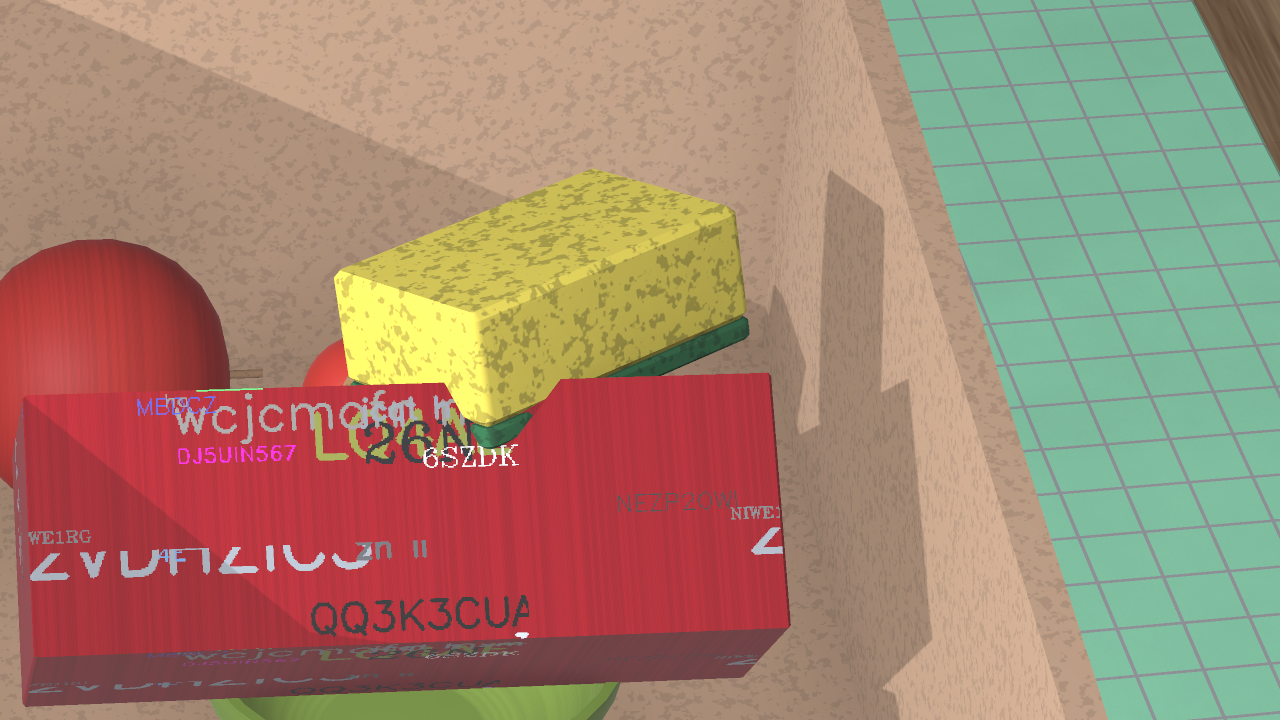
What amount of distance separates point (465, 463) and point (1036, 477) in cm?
28.2

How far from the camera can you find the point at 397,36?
1.527 metres

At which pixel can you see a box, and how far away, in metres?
(394, 540), 1.351 metres

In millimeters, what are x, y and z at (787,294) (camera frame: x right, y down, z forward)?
(45, -20, 1579)

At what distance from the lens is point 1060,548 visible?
5.119ft

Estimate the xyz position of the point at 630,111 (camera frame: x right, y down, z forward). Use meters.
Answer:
(-0.003, -0.075, 1.557)

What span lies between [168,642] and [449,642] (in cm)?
7.4

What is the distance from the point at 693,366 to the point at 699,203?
0.690 feet

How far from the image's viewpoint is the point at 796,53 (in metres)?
1.552

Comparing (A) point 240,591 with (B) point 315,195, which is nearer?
(A) point 240,591

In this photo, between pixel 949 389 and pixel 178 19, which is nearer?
pixel 949 389

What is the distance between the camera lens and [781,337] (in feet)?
5.220

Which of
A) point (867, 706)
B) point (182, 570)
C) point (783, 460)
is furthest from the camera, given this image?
point (783, 460)

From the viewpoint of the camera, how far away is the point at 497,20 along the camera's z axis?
1.528m

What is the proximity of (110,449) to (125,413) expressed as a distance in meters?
0.011

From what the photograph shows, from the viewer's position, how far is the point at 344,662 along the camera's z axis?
1366 mm

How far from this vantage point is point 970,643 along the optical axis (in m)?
1.349

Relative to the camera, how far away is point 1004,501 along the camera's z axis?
4.304ft
